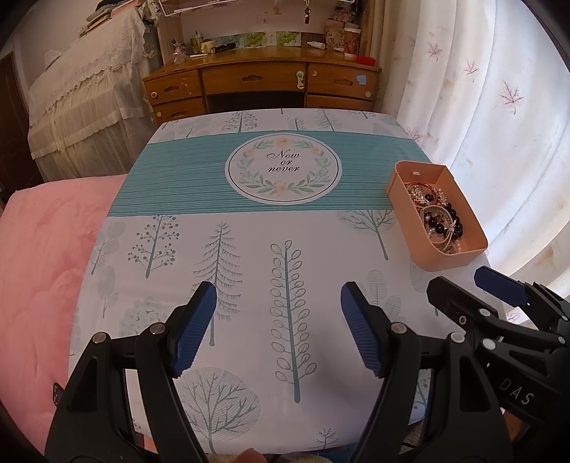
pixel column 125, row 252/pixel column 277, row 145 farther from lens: Pixel column 277, row 145.
